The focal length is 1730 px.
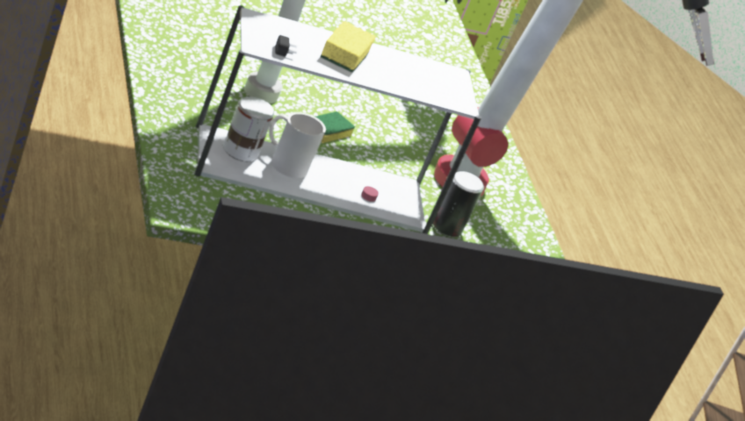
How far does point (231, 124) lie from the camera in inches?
133.68

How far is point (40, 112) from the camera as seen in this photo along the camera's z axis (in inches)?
179.17

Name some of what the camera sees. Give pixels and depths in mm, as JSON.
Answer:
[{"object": "cap", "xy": [370, 193], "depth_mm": 3455}, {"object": "can", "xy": [248, 129], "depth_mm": 3369}]

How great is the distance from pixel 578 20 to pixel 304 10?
238.5 centimetres

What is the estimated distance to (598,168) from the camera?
5.388 meters

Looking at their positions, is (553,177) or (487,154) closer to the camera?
(487,154)

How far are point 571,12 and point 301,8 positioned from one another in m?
0.550

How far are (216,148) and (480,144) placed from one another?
54.2cm

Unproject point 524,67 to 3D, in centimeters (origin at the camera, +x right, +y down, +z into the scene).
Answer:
(30.5, -28.7, 348.3)

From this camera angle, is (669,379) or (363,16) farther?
(363,16)

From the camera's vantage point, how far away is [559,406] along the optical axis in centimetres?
309.8

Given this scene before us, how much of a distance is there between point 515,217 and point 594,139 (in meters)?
1.967

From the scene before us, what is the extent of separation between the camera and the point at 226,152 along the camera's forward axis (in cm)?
341.4

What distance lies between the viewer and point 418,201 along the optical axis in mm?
3526

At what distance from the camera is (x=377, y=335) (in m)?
2.914

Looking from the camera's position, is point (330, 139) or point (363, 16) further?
point (363, 16)

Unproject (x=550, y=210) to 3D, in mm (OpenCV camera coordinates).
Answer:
(521, 1, 5071)

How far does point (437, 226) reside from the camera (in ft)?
11.378
